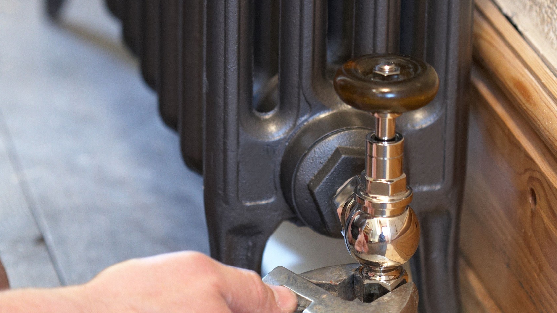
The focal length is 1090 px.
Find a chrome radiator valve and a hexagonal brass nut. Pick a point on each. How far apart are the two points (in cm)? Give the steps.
Chrome radiator valve: pixel (383, 172), depth ~ 54.4 cm
Hexagonal brass nut: pixel (375, 287), depth ~ 56.6 cm
Offset in the image plane ~ 5.9 cm
Depth offset = 56.6 - 54.4 = 2.2 cm
Total distance = sqrt(offset in the image plane**2 + depth offset**2) = sqrt(5.9**2 + 2.2**2) = 6.3 cm
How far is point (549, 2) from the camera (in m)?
0.620
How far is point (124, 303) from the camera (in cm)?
49.1
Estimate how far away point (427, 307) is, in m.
0.677
